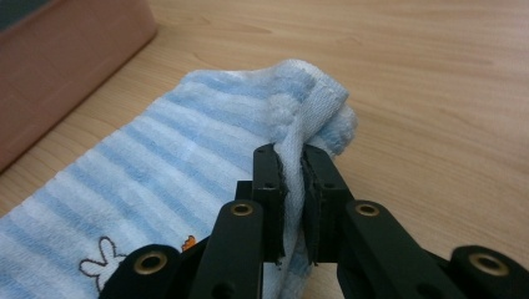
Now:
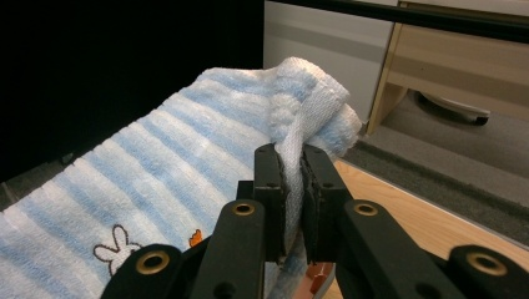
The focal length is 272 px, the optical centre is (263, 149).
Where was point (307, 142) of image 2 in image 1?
moved
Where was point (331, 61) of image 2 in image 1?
out of view
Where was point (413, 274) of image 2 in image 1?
on the gripper
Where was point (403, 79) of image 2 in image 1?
out of view
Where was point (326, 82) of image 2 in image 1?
moved
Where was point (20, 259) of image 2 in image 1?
moved
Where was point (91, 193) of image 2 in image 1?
moved
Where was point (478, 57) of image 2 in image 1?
out of view
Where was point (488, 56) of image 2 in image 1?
out of view
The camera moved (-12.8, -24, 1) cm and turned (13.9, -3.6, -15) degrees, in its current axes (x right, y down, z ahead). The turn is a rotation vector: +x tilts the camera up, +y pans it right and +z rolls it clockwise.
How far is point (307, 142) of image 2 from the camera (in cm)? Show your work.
In image 1: it moved, so can't triangulate
Estimated depth ≈ 12.4 cm
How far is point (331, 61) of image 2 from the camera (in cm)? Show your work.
In image 1: out of view, so can't triangulate
Estimated depth ≈ 137.6 cm
